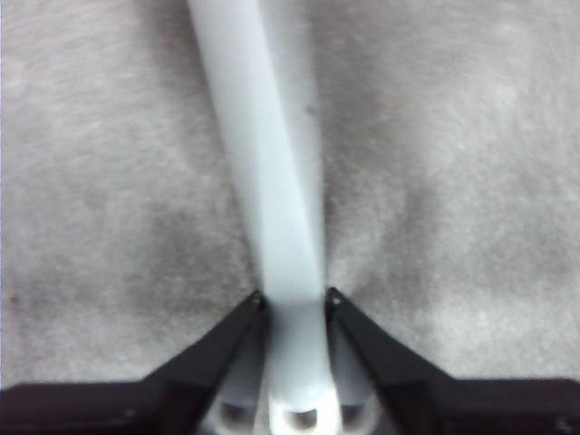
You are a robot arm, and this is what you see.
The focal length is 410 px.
### Report the depth value at the spot at <33, 146>. I need it in mm.
136

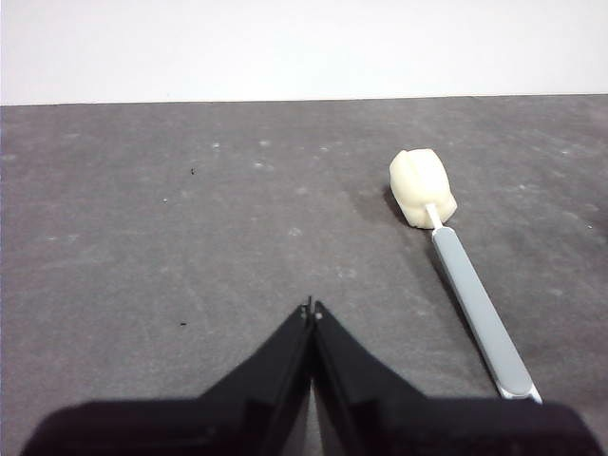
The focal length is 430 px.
### Report the depth value at the spot at <232, 277>. I need it in mm.
336

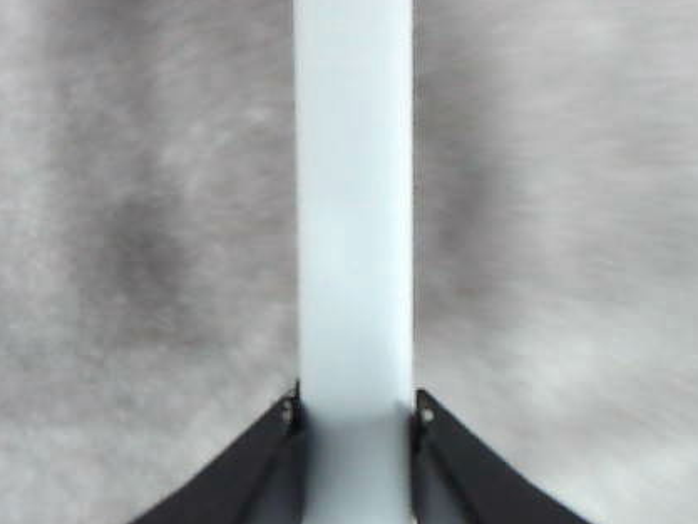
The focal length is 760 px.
### Report the depth value at the spot at <636, 347>. I need it in mm.
180

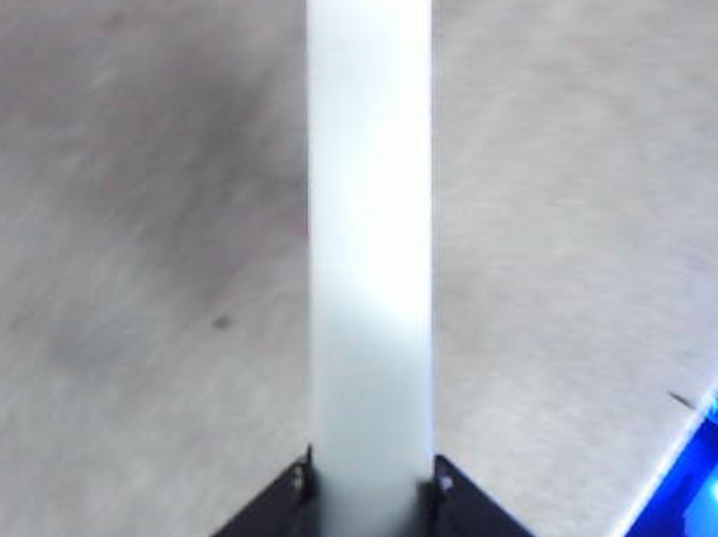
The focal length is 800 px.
### Report the depth value at the spot at <11, 433>. I need it in mm.
293

